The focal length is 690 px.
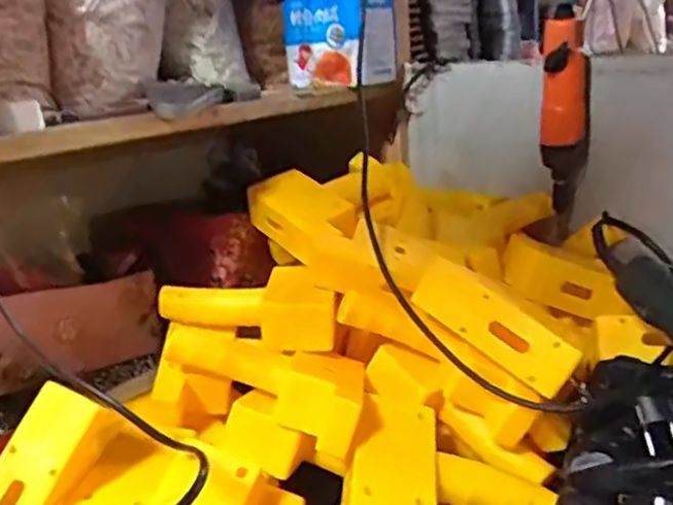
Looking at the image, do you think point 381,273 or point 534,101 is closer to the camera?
point 381,273

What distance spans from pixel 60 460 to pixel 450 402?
11.46 inches

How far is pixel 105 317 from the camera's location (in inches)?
27.29

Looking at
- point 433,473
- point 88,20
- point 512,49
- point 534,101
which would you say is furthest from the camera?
point 512,49

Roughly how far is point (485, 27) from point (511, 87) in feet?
2.902

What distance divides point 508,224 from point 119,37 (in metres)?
0.464

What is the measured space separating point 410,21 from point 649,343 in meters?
0.701

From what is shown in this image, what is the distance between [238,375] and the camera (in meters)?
0.556

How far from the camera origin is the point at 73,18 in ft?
2.127

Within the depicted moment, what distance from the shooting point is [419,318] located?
55.4cm

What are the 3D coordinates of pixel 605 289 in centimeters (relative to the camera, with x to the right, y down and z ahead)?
(24.5, 3.3, 62.6)

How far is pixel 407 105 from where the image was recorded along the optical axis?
3.021 ft

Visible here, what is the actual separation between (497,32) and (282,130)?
2.856ft

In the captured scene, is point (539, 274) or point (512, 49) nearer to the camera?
point (539, 274)

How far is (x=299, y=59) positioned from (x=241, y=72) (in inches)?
4.39

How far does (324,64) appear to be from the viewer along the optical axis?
2.862 feet

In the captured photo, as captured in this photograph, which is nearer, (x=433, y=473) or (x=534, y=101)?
(x=433, y=473)

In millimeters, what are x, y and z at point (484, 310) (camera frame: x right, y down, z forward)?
(112, 44, 517)

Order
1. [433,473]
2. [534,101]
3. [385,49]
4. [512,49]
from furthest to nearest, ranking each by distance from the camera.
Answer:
[512,49] → [385,49] → [534,101] → [433,473]

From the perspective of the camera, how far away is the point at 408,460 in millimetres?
495

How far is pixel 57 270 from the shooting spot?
645 mm

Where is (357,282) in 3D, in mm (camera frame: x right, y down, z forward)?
(18, 26, 587)

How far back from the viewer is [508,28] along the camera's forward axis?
61.27 inches
